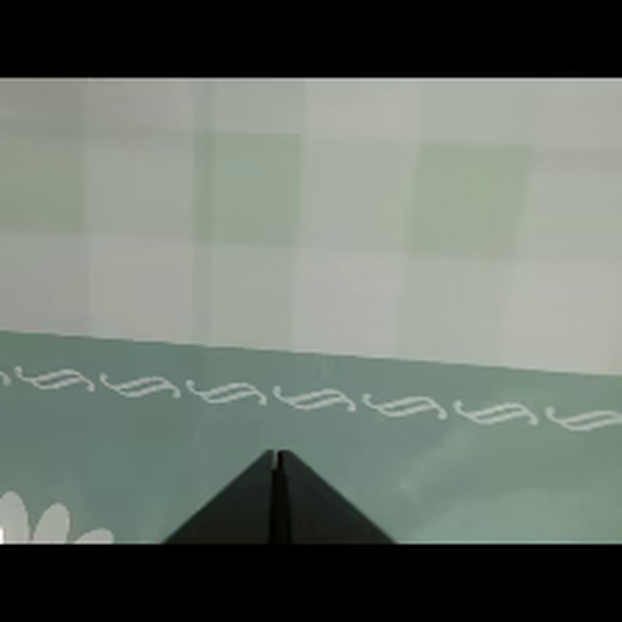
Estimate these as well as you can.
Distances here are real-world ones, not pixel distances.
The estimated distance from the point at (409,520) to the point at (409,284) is ten centimetres.
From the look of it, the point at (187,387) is twenty-six centimetres from the camera.
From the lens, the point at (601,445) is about twenty-six centimetres away.
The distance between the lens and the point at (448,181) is twenty-three centimetres.
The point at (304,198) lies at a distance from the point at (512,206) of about eight centimetres.
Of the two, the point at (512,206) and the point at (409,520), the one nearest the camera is the point at (512,206).
